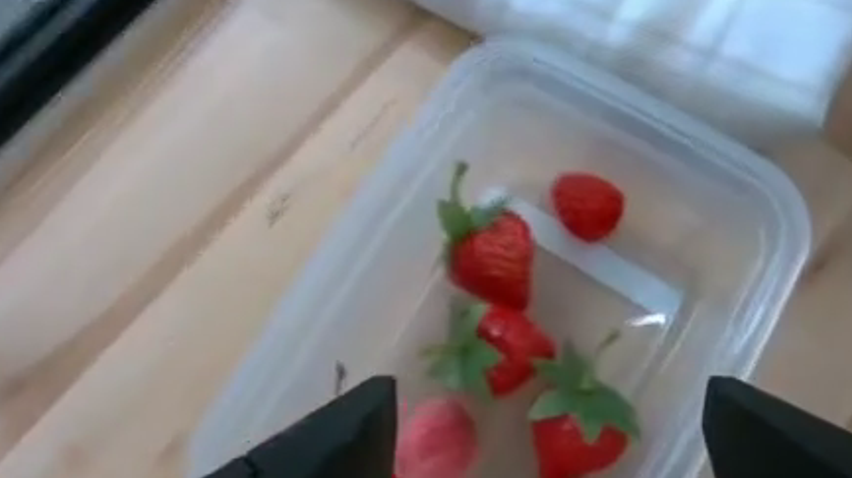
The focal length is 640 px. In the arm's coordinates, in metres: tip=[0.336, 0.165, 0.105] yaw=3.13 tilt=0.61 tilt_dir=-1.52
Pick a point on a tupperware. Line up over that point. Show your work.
Tupperware: pixel (687, 280)
Where the gripper would land: (554, 434)
Error right in the image: about 0.051 m
Error up in the image: about 0.057 m
Image right, in the arm's axes = (cos(yaw), sin(yaw)) = (cos(3.13), sin(3.13)) = (-1.000, 0.012)
Image up, in the arm's axes = (-sin(yaw), cos(yaw)) = (-0.012, -1.000)
Move = error right * image right + error up * image up = 0.051 * (-1.000, 0.012) + 0.057 * (-0.012, -1.000) = (-0.052, -0.056) m
New position = tip + move = (0.336, 0.165) + (-0.052, -0.056) = (0.284, 0.109) m
Distance to move = sqrt((-0.052)^2 + (-0.056)^2) = 0.076 m
Lined up before moving (within 0.02 m)? 0.076 >= 0.02, so no
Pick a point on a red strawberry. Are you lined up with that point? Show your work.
Red strawberry: pixel (587, 197)
Where the gripper would land: (554, 434)
Error right in the image: about 0.014 m
Error up in the image: about 0.082 m
Image right, in the arm's axes = (cos(yaw), sin(yaw)) = (cos(3.13), sin(3.13)) = (-1.000, 0.012)
Image up, in the arm's axes = (-sin(yaw), cos(yaw)) = (-0.012, -1.000)
Move = error right * image right + error up * image up = 0.014 * (-1.000, 0.012) + 0.082 * (-0.012, -1.000) = (-0.015, -0.082) m
New position = tip + move = (0.336, 0.165) + (-0.015, -0.082) = (0.321, 0.083) m
Distance to move = sqrt((-0.015)^2 + (-0.082)^2) = 0.083 m
Lined up (within 0.02 m)? 0.083 >= 0.02, so no
